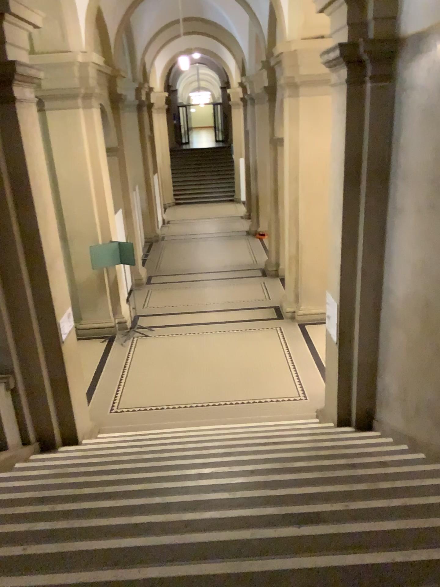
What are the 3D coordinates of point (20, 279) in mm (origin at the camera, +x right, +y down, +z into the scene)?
(-1885, -69, 4613)

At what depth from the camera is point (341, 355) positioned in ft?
16.0

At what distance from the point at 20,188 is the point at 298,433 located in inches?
139

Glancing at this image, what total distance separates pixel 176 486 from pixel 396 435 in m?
2.09

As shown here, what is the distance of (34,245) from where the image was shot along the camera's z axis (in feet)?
15.3

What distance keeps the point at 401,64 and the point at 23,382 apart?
4.39 meters

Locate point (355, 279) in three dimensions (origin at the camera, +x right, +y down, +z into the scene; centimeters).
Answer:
(131, -7, 466)

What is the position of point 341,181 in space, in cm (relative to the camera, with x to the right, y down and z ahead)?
(114, -98, 451)

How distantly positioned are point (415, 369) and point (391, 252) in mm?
1055

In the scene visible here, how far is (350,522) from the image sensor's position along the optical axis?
249cm

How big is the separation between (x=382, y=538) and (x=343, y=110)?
11.4 ft

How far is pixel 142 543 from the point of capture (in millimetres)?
2324

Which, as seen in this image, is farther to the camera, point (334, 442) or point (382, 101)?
point (334, 442)

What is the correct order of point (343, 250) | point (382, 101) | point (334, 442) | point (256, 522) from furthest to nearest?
1. point (343, 250)
2. point (334, 442)
3. point (382, 101)
4. point (256, 522)

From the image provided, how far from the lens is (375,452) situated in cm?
387

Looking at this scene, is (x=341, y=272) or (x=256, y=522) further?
(x=341, y=272)

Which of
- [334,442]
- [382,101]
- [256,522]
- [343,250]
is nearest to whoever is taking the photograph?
[256,522]

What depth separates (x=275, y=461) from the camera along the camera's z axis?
3816 mm

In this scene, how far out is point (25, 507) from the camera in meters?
3.09

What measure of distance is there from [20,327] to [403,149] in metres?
3.80

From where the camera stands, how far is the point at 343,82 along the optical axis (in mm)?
4297

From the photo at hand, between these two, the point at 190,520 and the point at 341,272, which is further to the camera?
the point at 341,272

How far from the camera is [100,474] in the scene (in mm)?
3752
